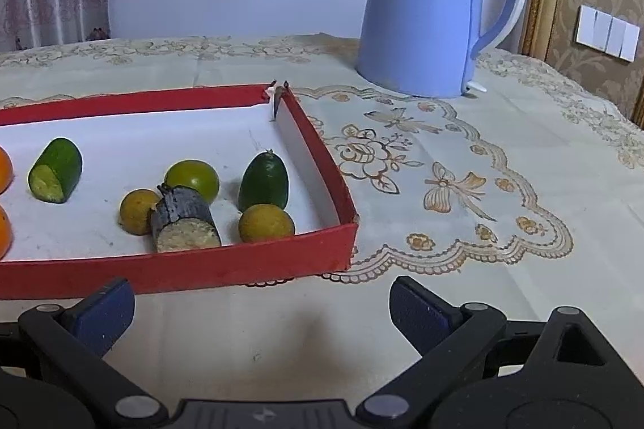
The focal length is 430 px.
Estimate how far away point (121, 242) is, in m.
0.239
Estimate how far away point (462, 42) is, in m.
0.437
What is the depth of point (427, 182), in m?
0.307
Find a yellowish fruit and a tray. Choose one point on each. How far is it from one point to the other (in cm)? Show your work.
Yellowish fruit: pixel (261, 221), depth ≈ 22.4 cm
Tray: pixel (72, 247), depth ≈ 23.2 cm
Difference across the image ≈ 11.3 cm
Depth difference = 23.2 - 22.4 = 0.8 cm
Straight-line distance = √(difference across the image² + depth difference²) = √(11.3² + 0.8²) = 11.3 cm
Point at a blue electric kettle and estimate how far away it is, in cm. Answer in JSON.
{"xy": [422, 42], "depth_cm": 44.1}
